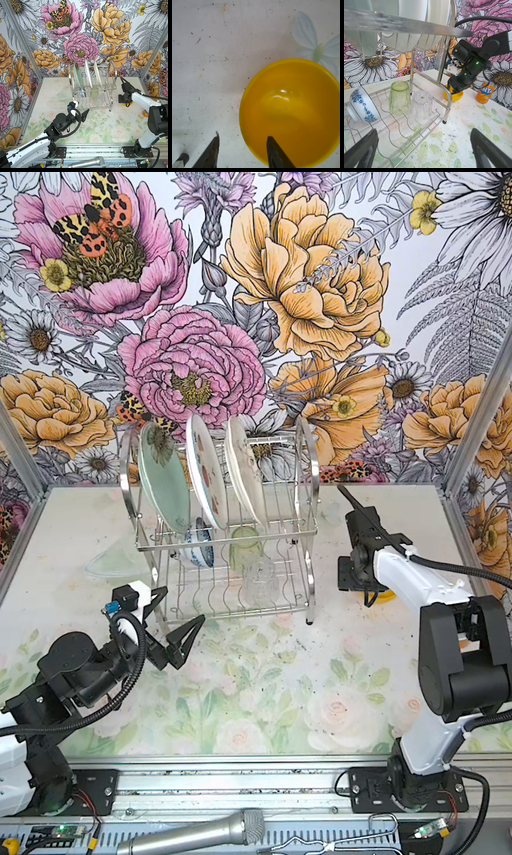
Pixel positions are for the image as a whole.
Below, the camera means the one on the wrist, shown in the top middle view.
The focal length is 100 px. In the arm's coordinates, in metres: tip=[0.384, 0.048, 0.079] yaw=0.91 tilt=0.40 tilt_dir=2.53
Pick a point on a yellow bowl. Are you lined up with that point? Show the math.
Yellow bowl: pixel (293, 112)
Going straight down, the gripper lands at: (242, 133)
Gap right in the image ≈ 0.076 m
Gap up in the image ≈ 0.008 m
Image right, in the arm's axes = (cos(yaw), sin(yaw)) = (cos(0.91), sin(0.91)) = (0.614, 0.790)
Image up, in the arm's axes = (-sin(yaw), cos(yaw)) = (-0.790, 0.614)
Move = gap right × image right + gap up × image up = 0.076 × (0.614, 0.790) + 0.008 × (-0.790, 0.614) = (0.040, 0.065) m
Goal = tip + move = (0.384, 0.048) + (0.040, 0.065) = (0.424, 0.113) m
Distance to move = √(0.040² + 0.065²) = 0.076 m
Lined up (within 0.02 m)? 0.076 ≥ 0.02, so no
